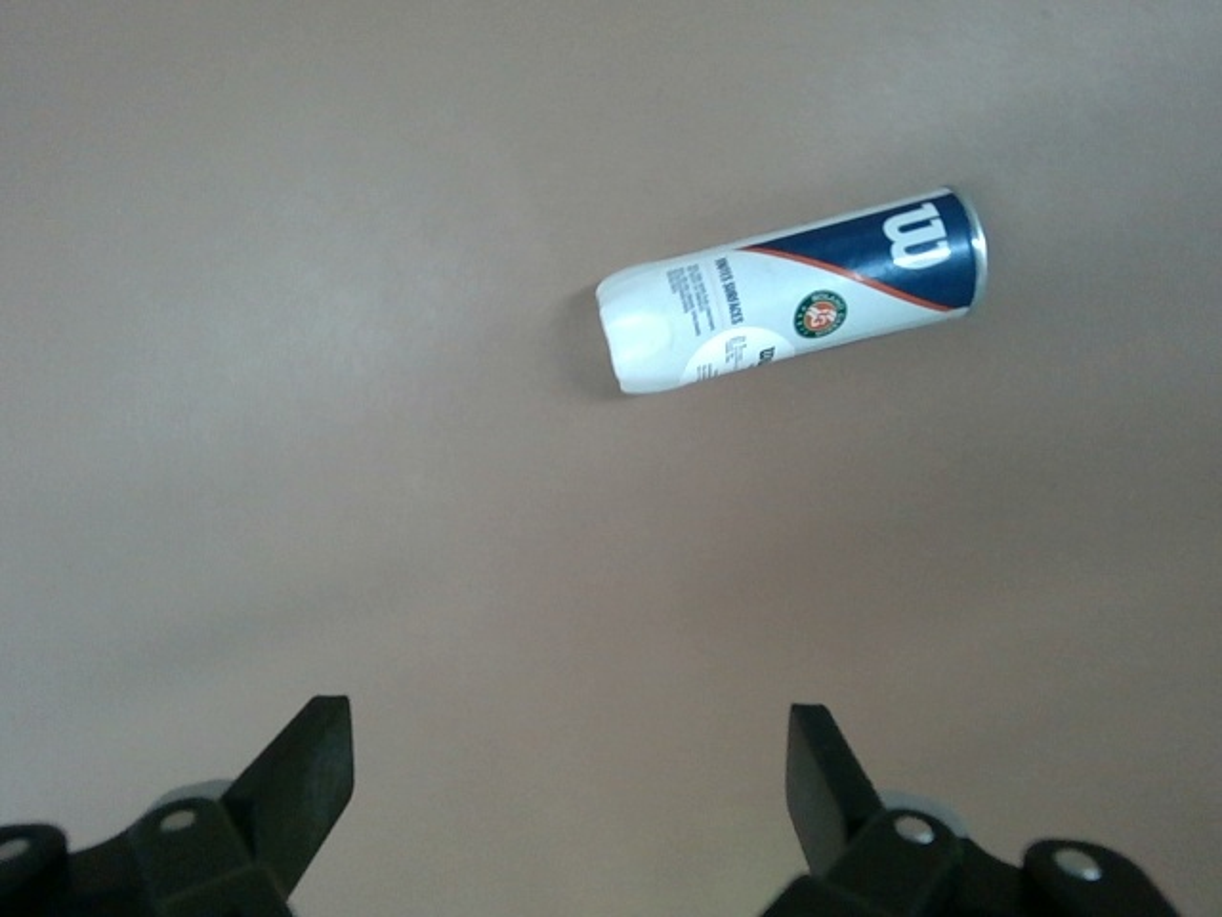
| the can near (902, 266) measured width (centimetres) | 6.8 |
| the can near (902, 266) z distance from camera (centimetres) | 40.1 |
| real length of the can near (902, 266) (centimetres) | 21.1 |
